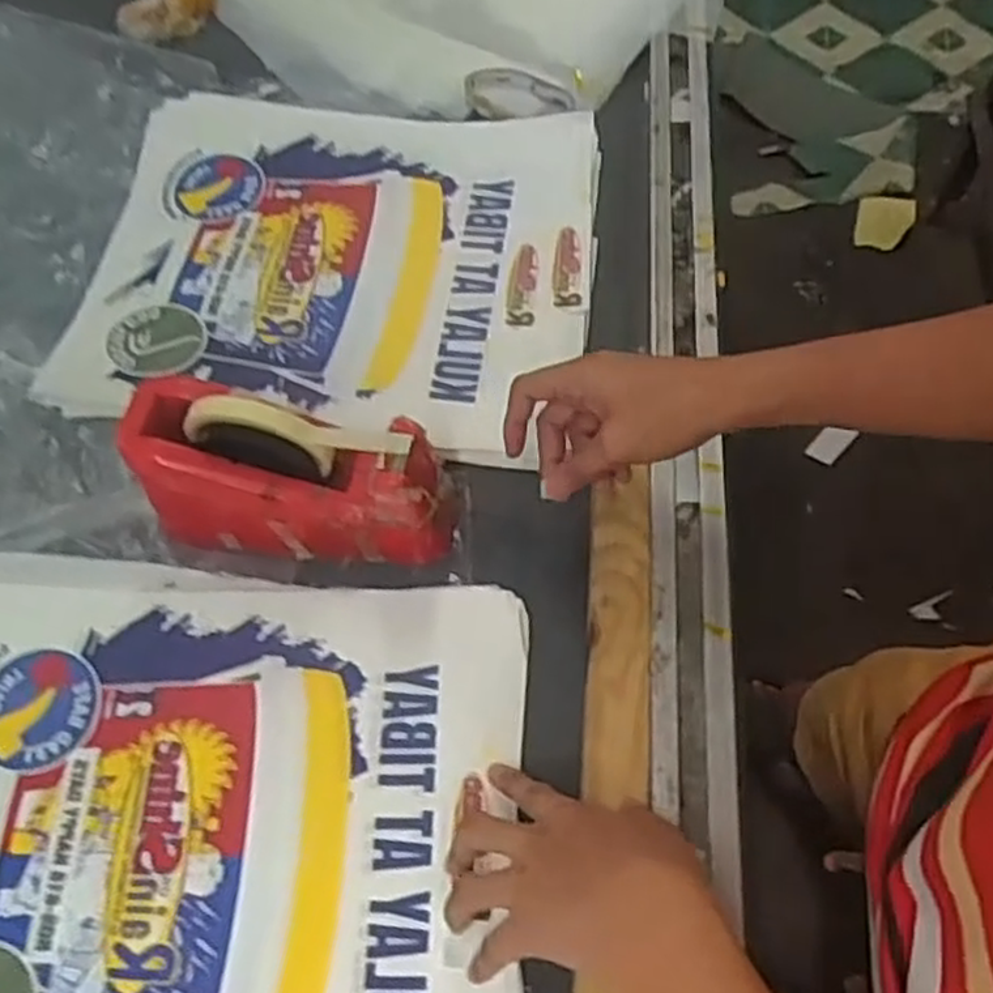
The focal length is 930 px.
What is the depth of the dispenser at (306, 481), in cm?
60.2
